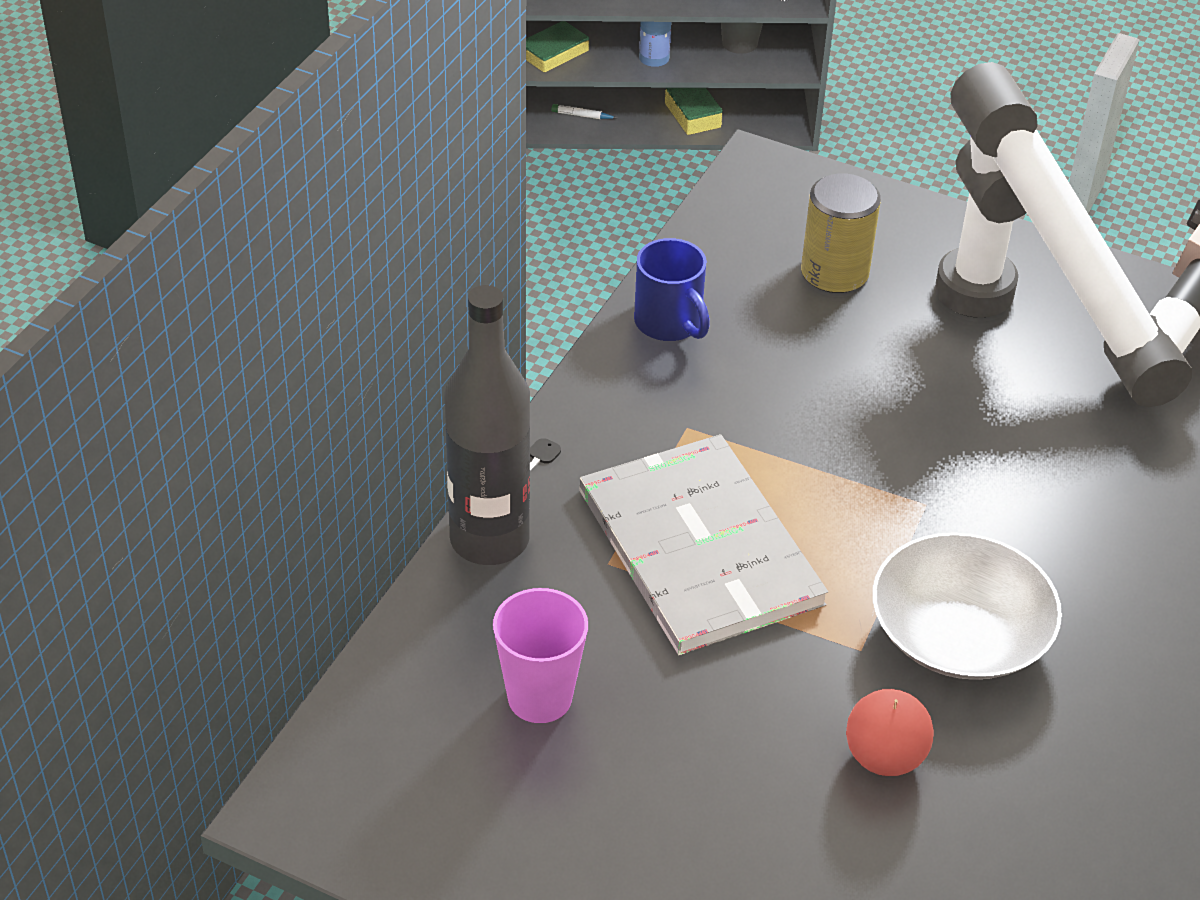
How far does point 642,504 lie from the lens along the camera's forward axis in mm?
2021

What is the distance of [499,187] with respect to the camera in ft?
8.622

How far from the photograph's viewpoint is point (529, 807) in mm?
1797

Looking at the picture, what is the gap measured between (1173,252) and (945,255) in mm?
1386

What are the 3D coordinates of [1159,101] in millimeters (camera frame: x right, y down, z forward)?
(1007, -627, 3818)

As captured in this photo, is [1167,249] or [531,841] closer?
[531,841]

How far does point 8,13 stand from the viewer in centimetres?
391.8

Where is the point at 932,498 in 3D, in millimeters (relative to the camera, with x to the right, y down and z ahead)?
(323, 47, 2063)

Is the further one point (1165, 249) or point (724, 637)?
point (1165, 249)

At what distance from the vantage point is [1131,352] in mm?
2117

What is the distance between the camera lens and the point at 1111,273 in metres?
2.103

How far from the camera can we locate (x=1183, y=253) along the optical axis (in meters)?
2.209

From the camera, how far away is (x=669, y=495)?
2.030 metres

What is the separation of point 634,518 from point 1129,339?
535 millimetres

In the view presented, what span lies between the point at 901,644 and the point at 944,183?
189.5 cm

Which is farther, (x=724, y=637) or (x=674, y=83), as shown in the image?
(x=674, y=83)

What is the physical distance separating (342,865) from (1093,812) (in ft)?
2.090
